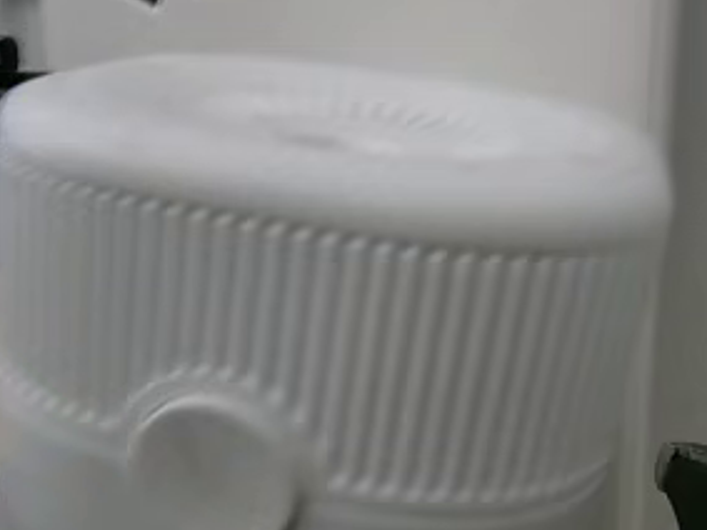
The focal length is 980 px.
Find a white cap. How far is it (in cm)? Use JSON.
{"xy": [323, 306], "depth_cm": 6.9}
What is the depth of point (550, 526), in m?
0.08
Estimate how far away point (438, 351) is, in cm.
7.0
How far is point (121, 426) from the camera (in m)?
0.08
